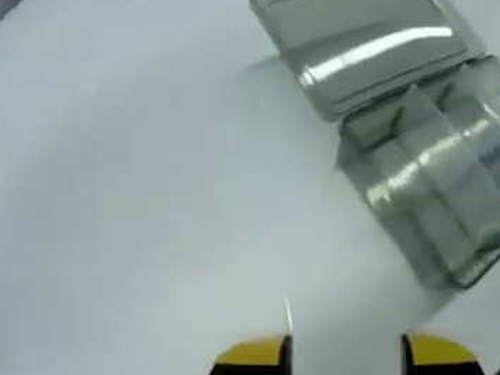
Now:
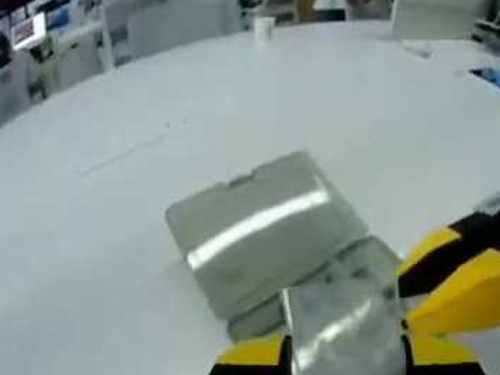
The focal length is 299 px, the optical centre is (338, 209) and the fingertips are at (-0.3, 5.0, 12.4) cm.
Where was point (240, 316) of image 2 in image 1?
[357, 113]
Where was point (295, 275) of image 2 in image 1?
[416, 78]
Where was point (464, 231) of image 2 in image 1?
out of view
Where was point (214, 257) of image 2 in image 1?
[315, 46]
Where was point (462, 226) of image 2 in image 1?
out of view
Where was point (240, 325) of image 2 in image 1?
[355, 122]
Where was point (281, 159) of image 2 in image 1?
out of view
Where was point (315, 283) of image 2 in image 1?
[434, 92]
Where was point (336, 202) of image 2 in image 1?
[450, 16]
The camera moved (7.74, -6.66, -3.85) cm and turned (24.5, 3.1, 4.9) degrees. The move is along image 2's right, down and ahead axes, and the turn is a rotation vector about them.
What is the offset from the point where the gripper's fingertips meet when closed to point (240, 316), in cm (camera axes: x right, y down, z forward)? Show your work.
In image 1: (357, 113)
Lens distortion: too large to triangulate
Estimated depth ≈ 21.9 cm
Right of the camera ≈ -7.8 cm
Down from the camera ≈ 8.5 cm
Offset = (right, down, depth) - fingertips = (-7.8, 8.5, 21.9) - (-0.3, 5.0, 12.4) = (-7.5, 3.5, 9.5) cm
Between the fingers? no
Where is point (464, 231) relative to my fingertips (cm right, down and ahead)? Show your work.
In image 1: out of view, so can't triangulate
Estimated depth ≈ 14.6 cm
Right of the camera ≈ 6.5 cm
Down from the camera ≈ 1.1 cm
Offset = (right, down, depth) - fingertips = (6.5, 1.1, 14.6) - (-0.3, 5.0, 12.4) = (6.8, -3.9, 2.2) cm
Between the fingers? no
